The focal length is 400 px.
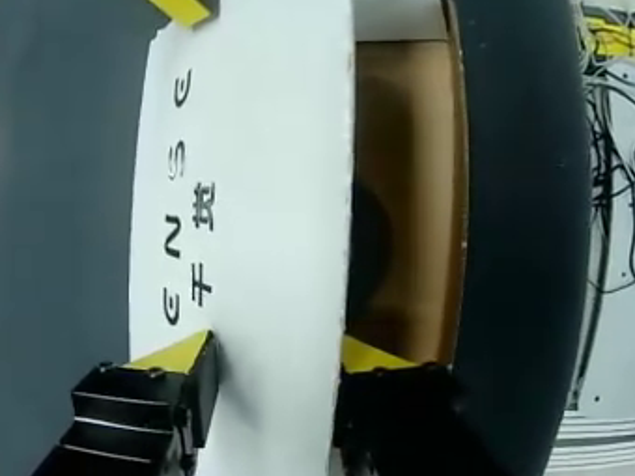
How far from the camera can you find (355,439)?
0.244ft

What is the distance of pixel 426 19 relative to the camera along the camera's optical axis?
0.469 feet

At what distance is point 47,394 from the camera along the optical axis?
299 mm

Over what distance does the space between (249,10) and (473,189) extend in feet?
0.380

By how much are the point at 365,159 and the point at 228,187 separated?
80 mm

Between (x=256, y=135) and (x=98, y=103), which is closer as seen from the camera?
(x=256, y=135)

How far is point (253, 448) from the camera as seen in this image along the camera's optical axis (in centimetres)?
11.0

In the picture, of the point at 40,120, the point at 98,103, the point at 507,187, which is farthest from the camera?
the point at 40,120

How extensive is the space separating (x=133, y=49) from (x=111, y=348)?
221 mm

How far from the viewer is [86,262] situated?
0.260 m

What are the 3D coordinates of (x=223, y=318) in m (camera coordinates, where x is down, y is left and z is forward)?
(0.025, 0.028, 0.117)

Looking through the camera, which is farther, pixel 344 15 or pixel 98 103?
pixel 98 103

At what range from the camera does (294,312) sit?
9.6cm

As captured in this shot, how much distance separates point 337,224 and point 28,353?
38.7 cm

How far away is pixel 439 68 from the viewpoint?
16.0 centimetres

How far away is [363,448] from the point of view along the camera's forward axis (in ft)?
0.230

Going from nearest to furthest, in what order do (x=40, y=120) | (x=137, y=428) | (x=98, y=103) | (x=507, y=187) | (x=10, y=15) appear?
(x=137, y=428) → (x=507, y=187) → (x=98, y=103) → (x=40, y=120) → (x=10, y=15)

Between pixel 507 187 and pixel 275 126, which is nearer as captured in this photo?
pixel 275 126

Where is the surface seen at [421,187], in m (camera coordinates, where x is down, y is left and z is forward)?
(-0.021, -0.046, 0.168)

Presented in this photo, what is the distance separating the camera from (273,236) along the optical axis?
10.1 cm

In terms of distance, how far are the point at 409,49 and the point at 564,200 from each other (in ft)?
0.320

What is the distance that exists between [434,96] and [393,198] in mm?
50

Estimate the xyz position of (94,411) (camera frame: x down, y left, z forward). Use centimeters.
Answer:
(4.0, 4.7, 7.0)
